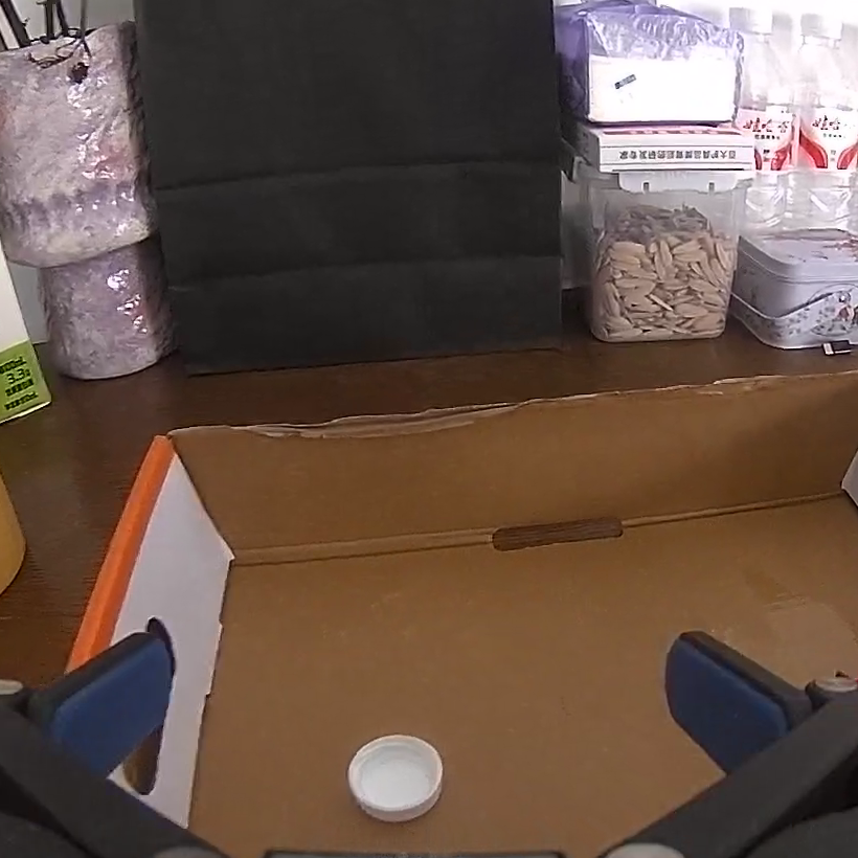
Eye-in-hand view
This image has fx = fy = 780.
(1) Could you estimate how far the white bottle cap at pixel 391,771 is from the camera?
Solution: It's about 9.4 in away.
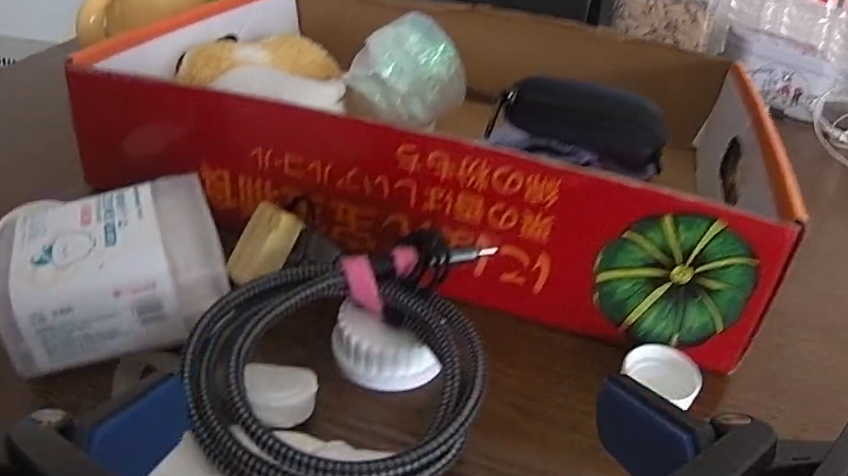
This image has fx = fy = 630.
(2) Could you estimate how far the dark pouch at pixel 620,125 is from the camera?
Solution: It's about 9.5 in away.
